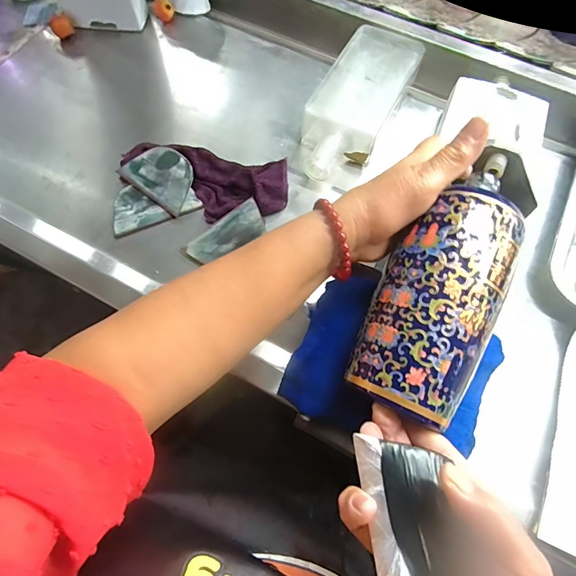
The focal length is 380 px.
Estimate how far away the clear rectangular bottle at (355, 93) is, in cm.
45.5
